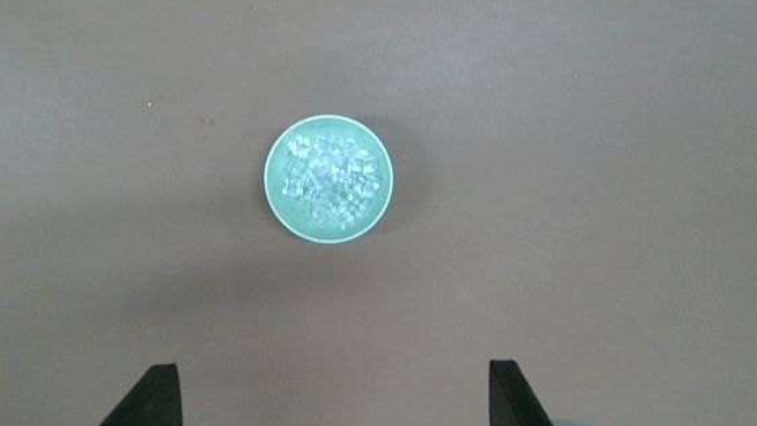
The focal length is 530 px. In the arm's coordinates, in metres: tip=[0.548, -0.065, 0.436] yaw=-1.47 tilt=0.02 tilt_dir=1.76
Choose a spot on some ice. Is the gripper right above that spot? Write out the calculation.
Ice: pixel (329, 180)
Where the gripper would land: (364, 191)
Gap right in the picture ≈ -0.039 m
Gap up in the picture ≈ 0.012 m
Picture right, in the arm's axes = (cos(yaw), sin(yaw)) = (cos(-1.47), sin(-1.47)) = (0.101, -0.995)
Picture up, in the arm's axes = (-sin(yaw), cos(yaw)) = (0.995, 0.101)
Move = gap right × picture right + gap up × picture up = -0.039 × (0.101, -0.995) + 0.012 × (0.995, 0.101) = (0.008, 0.040) m
Target = tip + move = (0.548, -0.065) + (0.008, 0.040) = (0.556, -0.025) m
Distance to move = √(0.008² + 0.040²) = 0.041 m
Lined up (within 0.02 m)? 0.041 ≥ 0.02, so no
